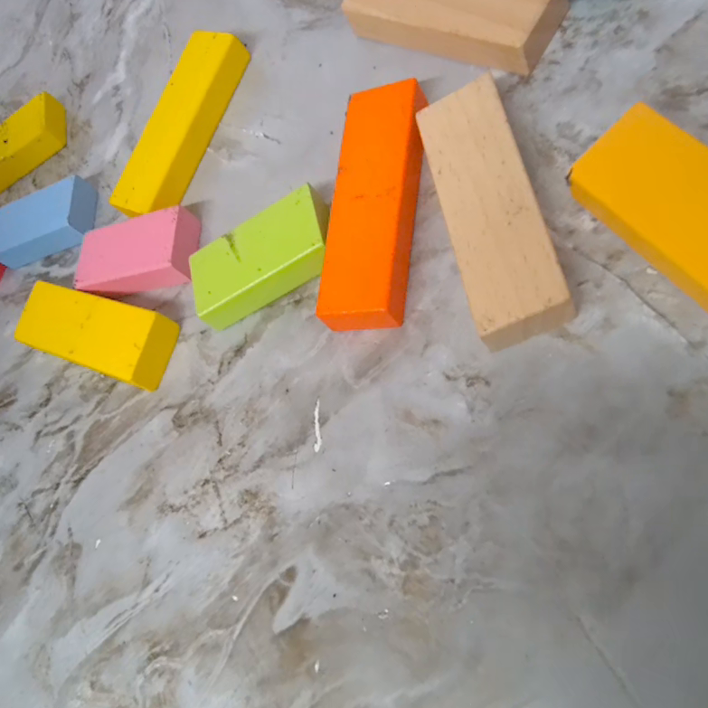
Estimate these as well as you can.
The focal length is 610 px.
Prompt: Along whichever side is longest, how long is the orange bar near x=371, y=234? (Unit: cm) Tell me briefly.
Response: It's 9.0 cm long.

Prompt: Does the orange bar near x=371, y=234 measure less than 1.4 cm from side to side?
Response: nope

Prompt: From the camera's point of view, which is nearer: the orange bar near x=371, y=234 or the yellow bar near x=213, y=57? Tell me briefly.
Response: the orange bar

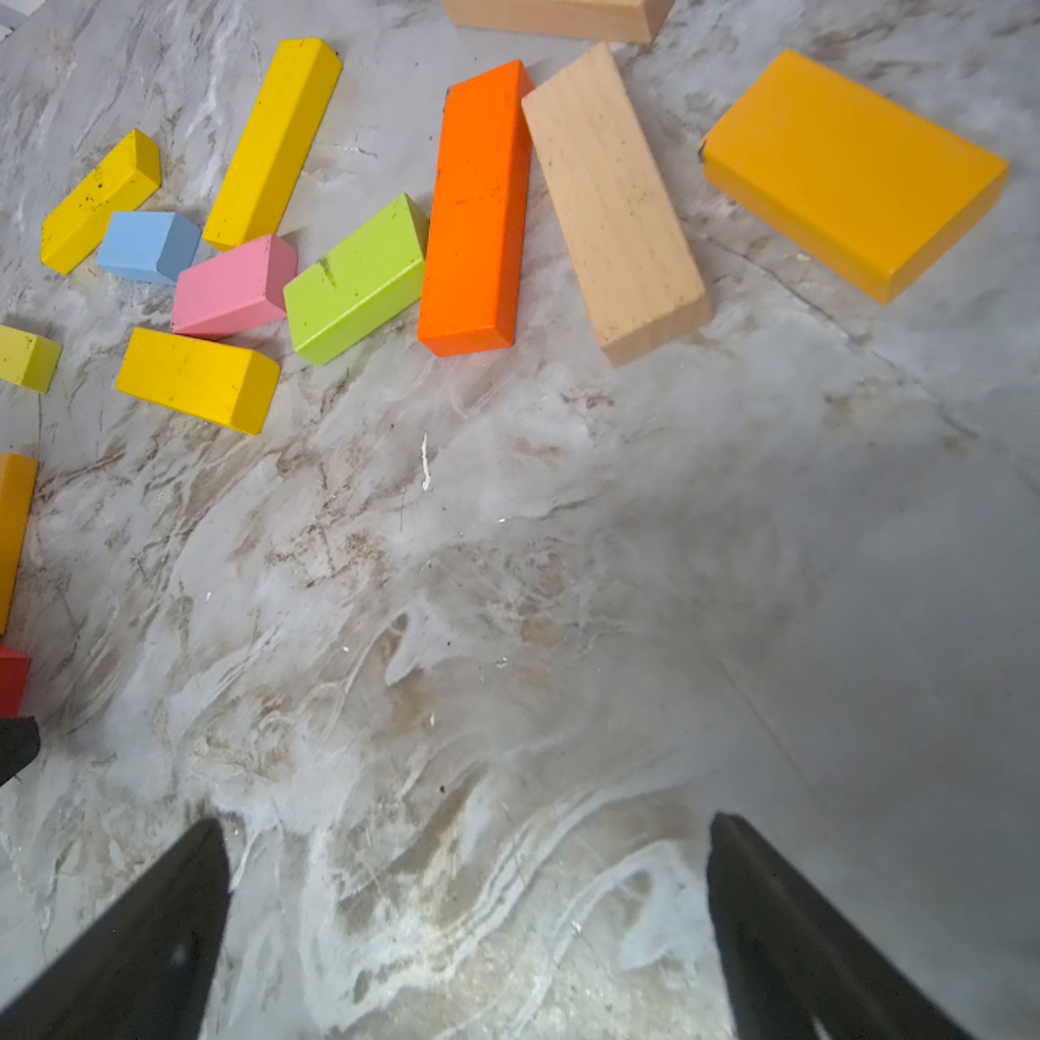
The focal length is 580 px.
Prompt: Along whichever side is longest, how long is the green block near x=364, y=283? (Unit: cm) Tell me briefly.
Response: It's 6.1 cm long.

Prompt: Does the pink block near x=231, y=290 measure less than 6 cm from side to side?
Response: yep

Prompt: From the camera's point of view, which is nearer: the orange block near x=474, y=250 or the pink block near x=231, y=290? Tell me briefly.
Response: the orange block

